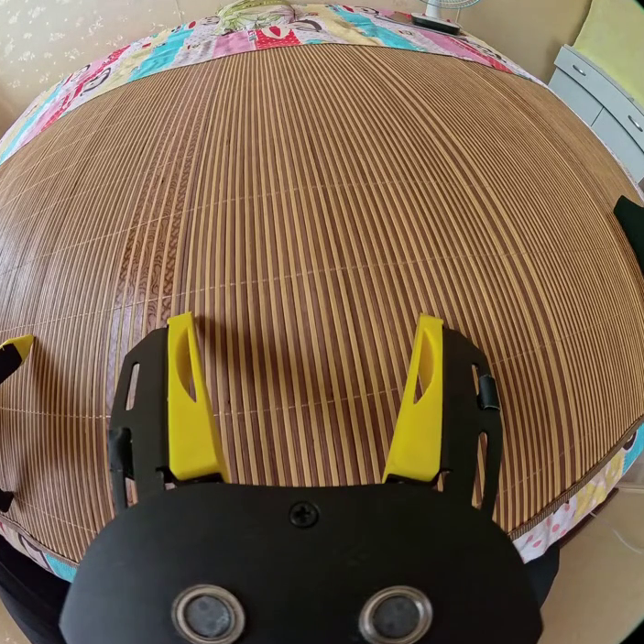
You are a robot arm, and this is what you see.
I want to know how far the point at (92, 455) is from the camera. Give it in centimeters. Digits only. 11.7
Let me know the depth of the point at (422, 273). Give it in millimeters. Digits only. 168
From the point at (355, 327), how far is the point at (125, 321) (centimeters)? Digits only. 15.8
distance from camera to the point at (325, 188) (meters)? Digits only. 0.189
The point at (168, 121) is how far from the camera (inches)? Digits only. 9.1
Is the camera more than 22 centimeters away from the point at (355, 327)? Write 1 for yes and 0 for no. 0
